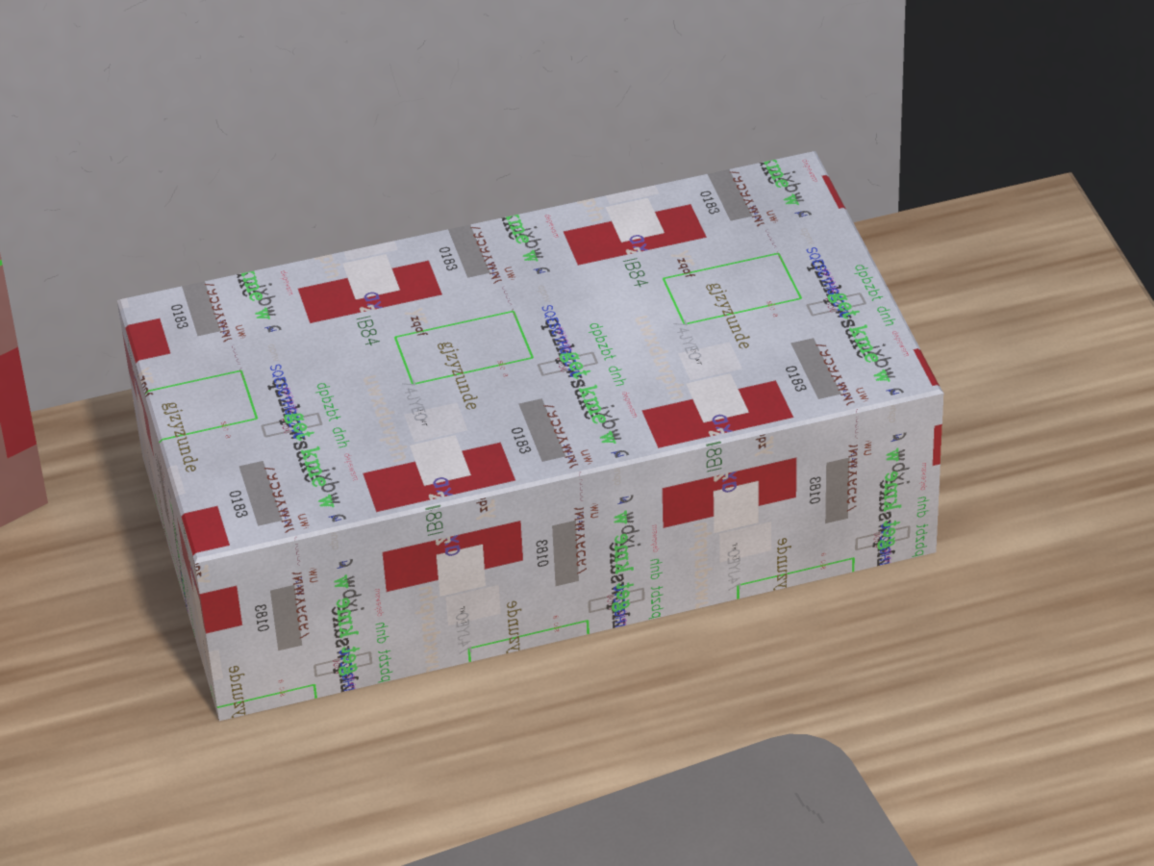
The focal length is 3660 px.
Measured from the camera, the closer of the spot at x=696, y=233 and the spot at x=846, y=197 is the spot at x=696, y=233.
Measured from the camera, the closer of the box located at x=530, y=430 and the spot at x=268, y=45 is the box located at x=530, y=430.
Measured from the camera, the closer of the spot at x=875, y=314 and the spot at x=654, y=3 is the spot at x=875, y=314.
The direct distance between the spot at x=654, y=3 and the box located at x=530, y=430 works out to 29.9 cm.
The range from the camera to the spot at x=3, y=519 is 93.0 cm.
The spot at x=374, y=258 sits 91.6 cm from the camera.
